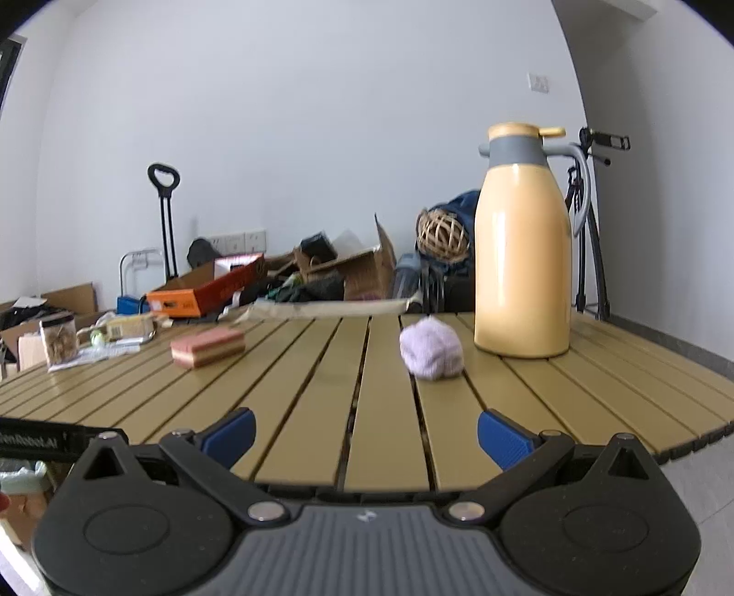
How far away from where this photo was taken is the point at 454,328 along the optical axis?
0.581 metres

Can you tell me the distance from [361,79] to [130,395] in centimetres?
134.5

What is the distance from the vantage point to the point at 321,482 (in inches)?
7.91

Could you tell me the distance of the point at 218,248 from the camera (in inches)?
50.26

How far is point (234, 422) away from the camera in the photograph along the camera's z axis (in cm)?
11.4

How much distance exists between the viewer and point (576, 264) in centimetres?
116.9

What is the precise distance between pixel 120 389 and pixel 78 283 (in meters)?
1.570

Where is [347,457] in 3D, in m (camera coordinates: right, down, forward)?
(-0.016, 0.092, 0.235)

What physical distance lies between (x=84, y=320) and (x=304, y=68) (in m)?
1.435

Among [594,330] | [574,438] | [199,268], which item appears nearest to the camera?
[574,438]

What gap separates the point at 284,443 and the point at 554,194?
42.2 centimetres

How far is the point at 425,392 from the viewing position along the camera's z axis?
0.338 meters

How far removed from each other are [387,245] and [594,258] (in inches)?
26.91

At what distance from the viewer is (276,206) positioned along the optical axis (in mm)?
1233

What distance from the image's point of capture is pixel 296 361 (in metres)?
0.453

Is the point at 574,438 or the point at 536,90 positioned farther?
the point at 536,90

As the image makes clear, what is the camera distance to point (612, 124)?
1.811 meters

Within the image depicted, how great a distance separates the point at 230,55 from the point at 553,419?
5.583ft

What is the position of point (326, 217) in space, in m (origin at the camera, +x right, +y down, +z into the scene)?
(-0.161, -0.427, 1.238)

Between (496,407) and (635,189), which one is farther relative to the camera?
(635,189)

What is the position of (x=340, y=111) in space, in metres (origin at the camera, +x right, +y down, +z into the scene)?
(-0.111, -0.854, 1.132)

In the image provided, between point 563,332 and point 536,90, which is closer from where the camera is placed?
point 563,332

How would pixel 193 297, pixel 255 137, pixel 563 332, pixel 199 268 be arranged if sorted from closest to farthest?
1. pixel 563 332
2. pixel 193 297
3. pixel 199 268
4. pixel 255 137
